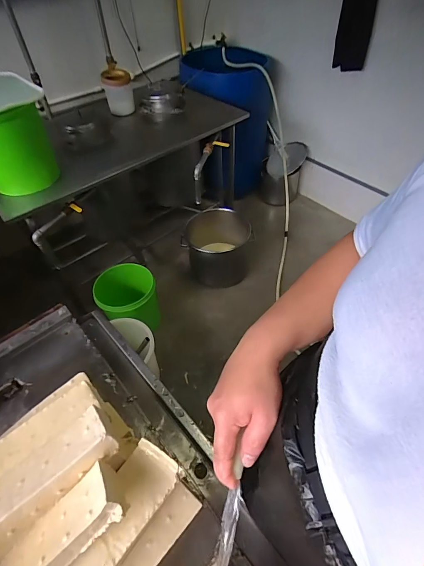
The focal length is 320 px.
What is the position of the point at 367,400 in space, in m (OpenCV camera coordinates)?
(0.115, 0.087, 0.241)

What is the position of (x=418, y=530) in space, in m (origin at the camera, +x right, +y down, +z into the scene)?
(0.109, 0.130, 0.170)

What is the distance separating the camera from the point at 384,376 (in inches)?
9.04

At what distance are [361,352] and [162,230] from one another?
186.8 cm

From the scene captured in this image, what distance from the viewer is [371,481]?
0.207 m

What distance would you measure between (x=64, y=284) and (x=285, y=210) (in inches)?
60.00

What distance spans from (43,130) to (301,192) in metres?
1.684

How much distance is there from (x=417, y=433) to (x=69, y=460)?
0.472 metres

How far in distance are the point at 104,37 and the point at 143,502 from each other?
80.34 inches

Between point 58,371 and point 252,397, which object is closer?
point 252,397

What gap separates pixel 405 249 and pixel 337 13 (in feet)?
8.619

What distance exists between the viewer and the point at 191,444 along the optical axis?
628mm

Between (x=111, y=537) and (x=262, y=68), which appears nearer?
(x=111, y=537)

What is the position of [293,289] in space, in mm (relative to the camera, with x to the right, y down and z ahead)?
(112, 9, 444)

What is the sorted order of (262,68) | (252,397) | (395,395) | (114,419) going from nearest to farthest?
(395,395), (252,397), (114,419), (262,68)

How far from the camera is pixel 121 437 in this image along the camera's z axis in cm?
57.2

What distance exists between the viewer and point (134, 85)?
1.910 m

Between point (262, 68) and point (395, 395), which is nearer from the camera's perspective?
point (395, 395)

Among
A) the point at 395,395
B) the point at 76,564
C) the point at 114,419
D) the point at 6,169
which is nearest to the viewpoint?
the point at 395,395

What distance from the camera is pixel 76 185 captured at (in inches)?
49.33

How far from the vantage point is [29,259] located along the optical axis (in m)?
1.738

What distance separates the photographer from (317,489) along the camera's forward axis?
29.8 centimetres

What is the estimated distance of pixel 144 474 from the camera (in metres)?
0.503
